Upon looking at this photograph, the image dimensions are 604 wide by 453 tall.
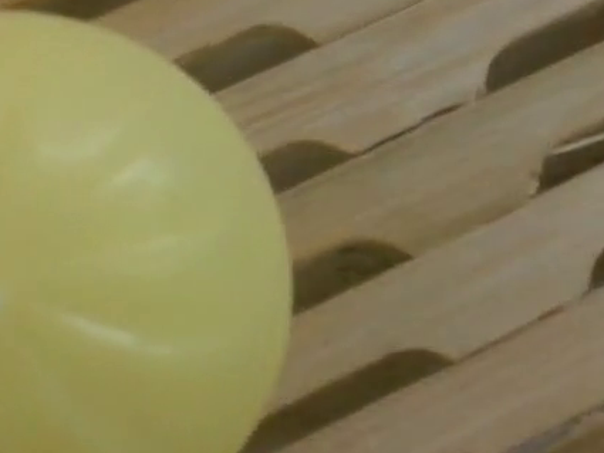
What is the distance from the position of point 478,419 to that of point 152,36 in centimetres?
6.0

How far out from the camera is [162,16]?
15.5cm

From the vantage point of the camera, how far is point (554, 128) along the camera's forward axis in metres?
0.16

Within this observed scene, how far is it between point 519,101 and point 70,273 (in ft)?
0.21

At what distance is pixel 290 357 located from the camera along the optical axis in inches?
5.97

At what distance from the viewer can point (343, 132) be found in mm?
156

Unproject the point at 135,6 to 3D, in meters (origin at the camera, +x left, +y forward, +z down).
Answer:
(0.019, 0.154, -0.026)

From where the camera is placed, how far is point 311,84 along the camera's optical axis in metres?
0.16

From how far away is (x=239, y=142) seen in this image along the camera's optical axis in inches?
5.32

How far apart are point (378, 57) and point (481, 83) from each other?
0.043 feet

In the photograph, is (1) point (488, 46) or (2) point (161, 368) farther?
(1) point (488, 46)

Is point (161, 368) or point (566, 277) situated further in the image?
point (566, 277)

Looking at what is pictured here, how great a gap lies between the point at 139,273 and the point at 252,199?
16 millimetres

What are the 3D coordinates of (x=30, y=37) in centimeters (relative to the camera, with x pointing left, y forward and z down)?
(2.6, 12.8, -1.8)

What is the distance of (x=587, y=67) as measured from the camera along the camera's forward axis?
0.16 meters

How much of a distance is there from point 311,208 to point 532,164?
2.8cm

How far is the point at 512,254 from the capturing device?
15.5 cm

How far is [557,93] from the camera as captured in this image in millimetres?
158

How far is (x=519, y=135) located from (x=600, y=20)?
0.02 meters

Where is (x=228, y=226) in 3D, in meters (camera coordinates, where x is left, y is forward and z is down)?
(0.007, 0.129, 0.000)
